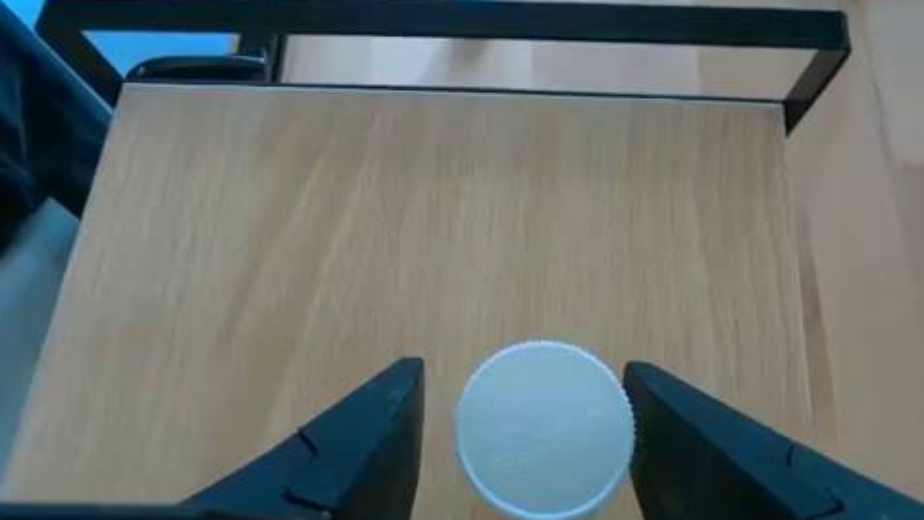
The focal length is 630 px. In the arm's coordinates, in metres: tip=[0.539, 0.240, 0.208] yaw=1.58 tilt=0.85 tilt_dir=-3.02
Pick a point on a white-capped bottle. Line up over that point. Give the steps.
White-capped bottle: at (545, 430)
Going straight down, the gripper lands at: (526, 389)
Gap right in the image ≈ 0.003 m
Gap up in the image ≈ -0.008 m
Image right, in the arm's axes = (cos(yaw), sin(yaw)) = (cos(1.58), sin(1.58)) = (-0.009, 1.000)
Image up, in the arm's axes = (-sin(yaw), cos(yaw)) = (-1.000, -0.009)
Move = gap right × image right + gap up × image up = 0.003 × (-0.009, 1.000) + (-0.008) × (-1.000, -0.009) = (0.008, 0.003) m
Target = tip + move = (0.539, 0.240) + (0.008, 0.003) = (0.547, 0.243) m
Distance to move = √(0.008² + 0.003²) = 0.009 m
Lined up already (within 0.02 m)? 0.009 < 0.02, so yes
